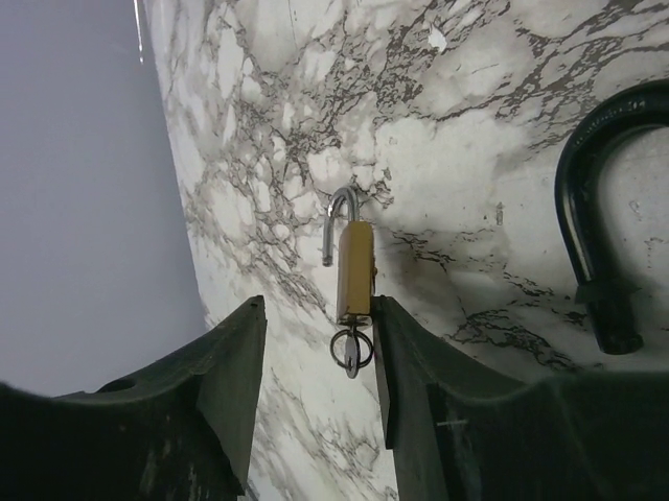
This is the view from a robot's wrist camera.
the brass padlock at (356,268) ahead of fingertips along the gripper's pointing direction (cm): 1.0
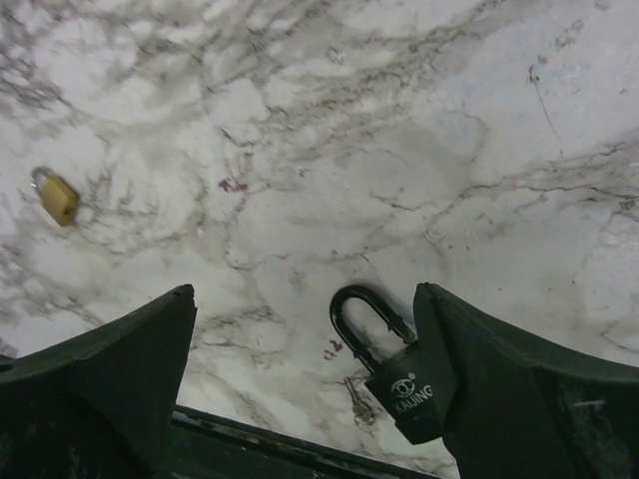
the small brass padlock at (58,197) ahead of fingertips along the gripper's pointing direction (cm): 17.4
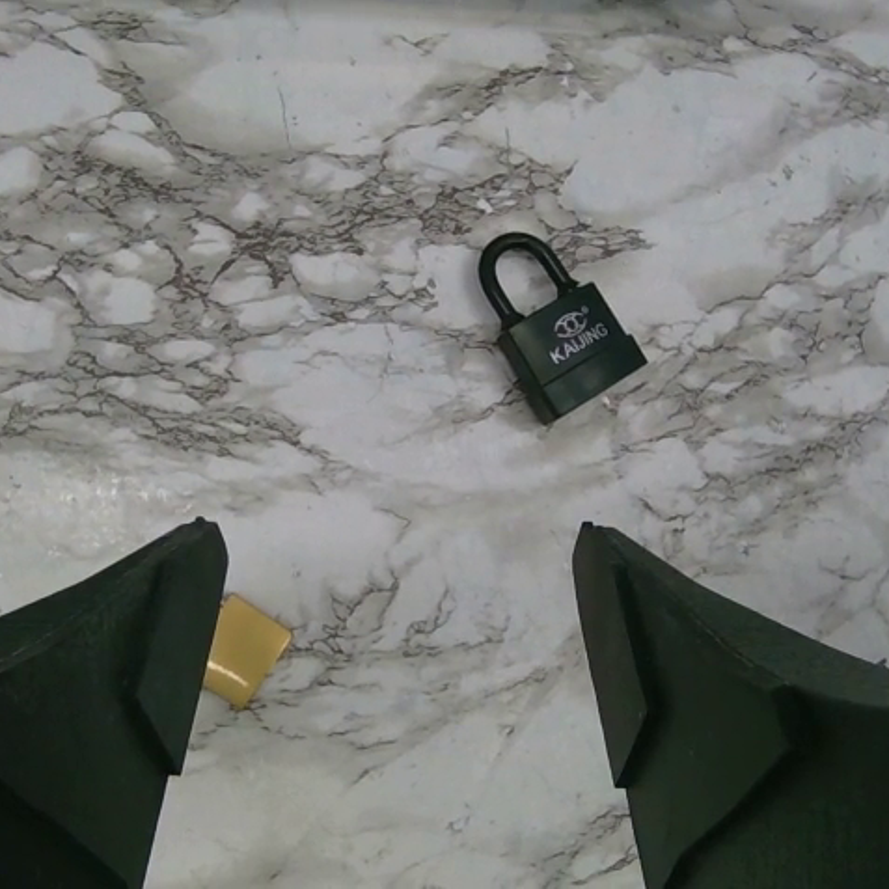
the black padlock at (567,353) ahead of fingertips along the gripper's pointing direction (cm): 16.5
